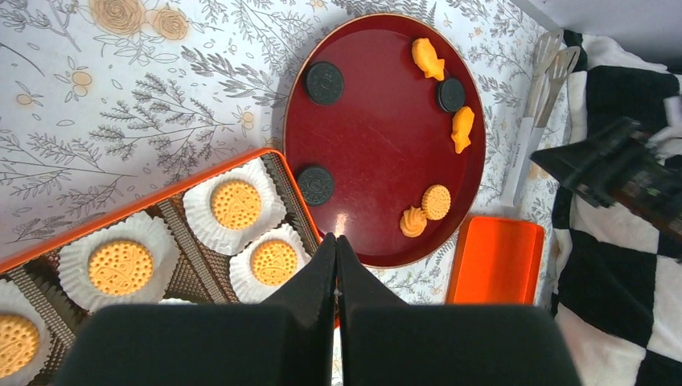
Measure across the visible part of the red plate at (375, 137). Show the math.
Real size: about 30.5 cm
Edge pixels: (338, 28), (438, 248)
Size in pixels = sqrt((438 - 338)^2 + (248 - 28)^2) = 242 px
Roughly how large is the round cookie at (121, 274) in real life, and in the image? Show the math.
Real size: about 4.8 cm
Edge pixels: (121, 240), (121, 295)
Size in pixels = 295 - 240 = 55 px
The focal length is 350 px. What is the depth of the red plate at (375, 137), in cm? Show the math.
Distance = focal length * real size / size in pixels = 350 * 30.5 / 242 = 44.1 cm
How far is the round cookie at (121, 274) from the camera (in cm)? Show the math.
Distance = focal length * real size / size in pixels = 350 * 4.8 / 55 = 30.5 cm
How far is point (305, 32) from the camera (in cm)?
37.3
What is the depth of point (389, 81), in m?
0.430
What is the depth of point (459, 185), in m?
0.507
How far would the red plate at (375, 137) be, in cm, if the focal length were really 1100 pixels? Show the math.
Distance = focal length * real size / size in pixels = 1100 * 30.5 / 242 = 138.6 cm
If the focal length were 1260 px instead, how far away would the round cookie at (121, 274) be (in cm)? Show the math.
Distance = focal length * real size / size in pixels = 1260 * 4.8 / 55 = 110.0 cm
